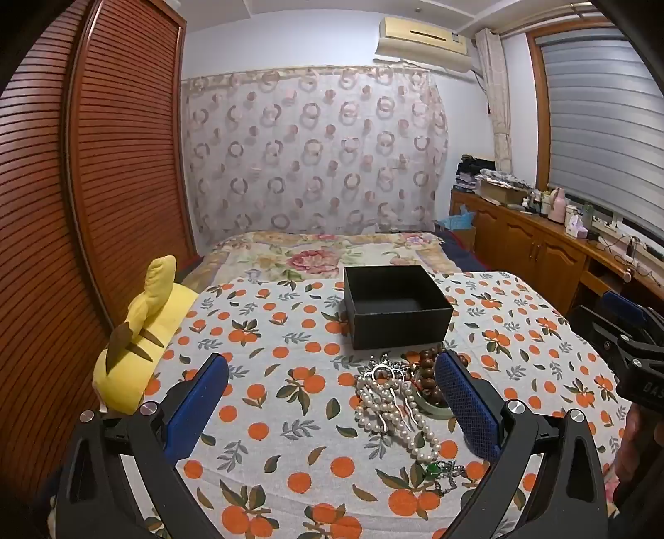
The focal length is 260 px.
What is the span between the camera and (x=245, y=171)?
1.922 m

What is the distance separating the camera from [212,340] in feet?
1.083

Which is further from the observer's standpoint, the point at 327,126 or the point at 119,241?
the point at 327,126

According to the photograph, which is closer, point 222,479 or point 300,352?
point 222,479

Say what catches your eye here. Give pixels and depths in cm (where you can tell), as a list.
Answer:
- pearl necklace (399, 411)
- floral bedspread (324, 253): 132.7 cm
- orange-print cloth (270, 332): 34.9 cm
- yellow plush toy (141, 340): 43.2 cm
- brown bead bracelet (430, 373)
- open black box (396, 307)

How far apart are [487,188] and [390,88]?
1.163 metres

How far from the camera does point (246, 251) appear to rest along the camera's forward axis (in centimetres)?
126.9

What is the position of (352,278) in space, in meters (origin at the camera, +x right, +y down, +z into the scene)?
(0.033, -0.006, 0.401)

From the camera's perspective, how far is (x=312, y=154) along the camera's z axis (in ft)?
6.308

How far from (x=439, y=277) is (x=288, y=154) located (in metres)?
1.852

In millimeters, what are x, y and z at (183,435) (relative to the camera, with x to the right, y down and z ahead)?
(-47, 49, 60)

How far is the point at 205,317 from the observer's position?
376 mm

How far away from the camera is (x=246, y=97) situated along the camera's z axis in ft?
5.308

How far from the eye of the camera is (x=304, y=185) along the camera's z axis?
2.035m

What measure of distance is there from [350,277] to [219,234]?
81.92 inches

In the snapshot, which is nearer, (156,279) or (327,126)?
(156,279)

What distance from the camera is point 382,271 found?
15.73 inches
